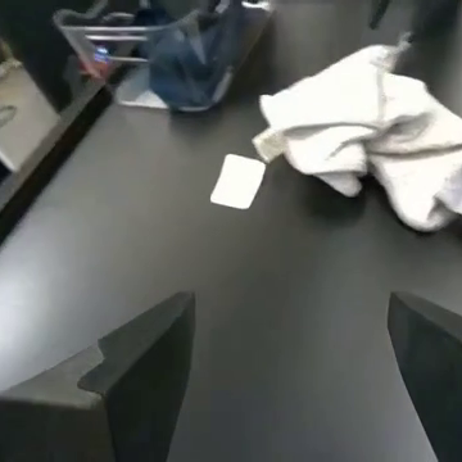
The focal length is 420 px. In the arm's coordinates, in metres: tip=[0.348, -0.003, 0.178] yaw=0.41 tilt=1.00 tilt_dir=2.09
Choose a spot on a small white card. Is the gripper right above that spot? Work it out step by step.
Small white card: at (232, 194)
Spot straight below the gripper: (325, 441)
Error right in the picture ≈ -0.062 m
Error up in the picture ≈ 0.208 m
Picture right, in the arm's axes = (cos(yaw), sin(yaw)) = (cos(0.41), sin(0.41)) = (0.917, 0.399)
Picture up, in the arm's axes = (-sin(yaw), cos(yaw)) = (-0.399, 0.917)
Move = error right * picture right + error up * picture up = -0.062 * (0.917, 0.399) + 0.208 * (-0.399, 0.917) = (-0.140, 0.166) m
Goal = tip + move = (0.348, -0.003) + (-0.140, 0.166) = (0.208, 0.163) m
Length of the move = sqrt((-0.140)^2 + 0.166^2) = 0.217 m
Lined up (within 0.02 m)? 0.217 >= 0.02, so no
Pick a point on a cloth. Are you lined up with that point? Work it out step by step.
Cloth: at (358, 121)
Spot straight below the gripper: (325, 441)
Error right in the picture ≈ 0.052 m
Error up in the picture ≈ 0.216 m
Picture right, in the arm's axes = (cos(yaw), sin(yaw)) = (cos(0.41), sin(0.41)) = (0.917, 0.399)
Picture up, in the arm's axes = (-sin(yaw), cos(yaw)) = (-0.399, 0.917)
Move = error right * picture right + error up * picture up = 0.052 * (0.917, 0.399) + 0.216 * (-0.399, 0.917) = (-0.038, 0.219) m
Goal = tip + move = (0.348, -0.003) + (-0.038, 0.219) = (0.310, 0.216) m
Length of the move = sqrt((-0.038)^2 + 0.219^2) = 0.222 m
Lined up (within 0.02 m)? 0.222 >= 0.02, so no
